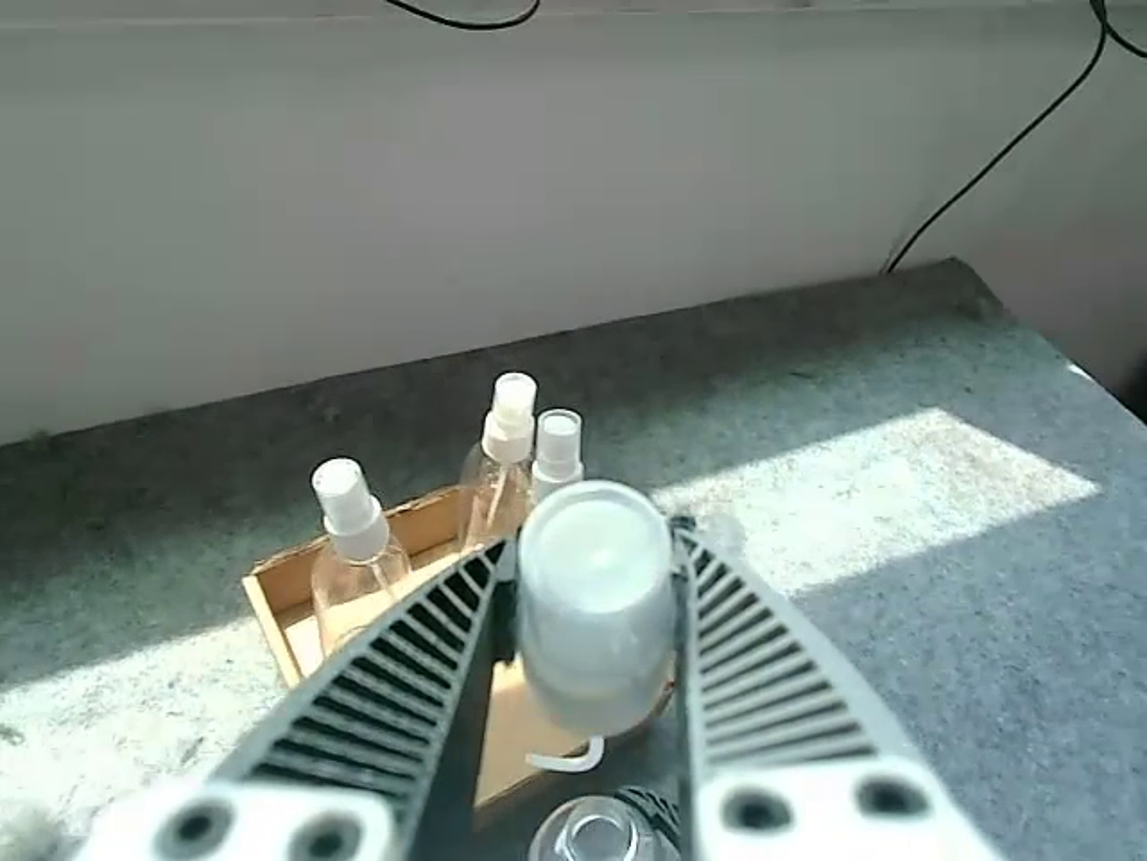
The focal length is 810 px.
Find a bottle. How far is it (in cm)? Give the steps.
Position in the image: (355, 569)
Edges: (318, 556), (407, 556)
Span in pixels = 407 - 318 = 89 px
Actual span: about 3.8 cm
Distance = focal length * actual span / span in pixels = 810 * 3.8 / 89 = 34.6 cm
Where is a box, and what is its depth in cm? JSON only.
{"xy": [423, 524], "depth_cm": 44.2}
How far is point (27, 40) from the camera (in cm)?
33.7
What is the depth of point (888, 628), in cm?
45.9
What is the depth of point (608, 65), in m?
0.46
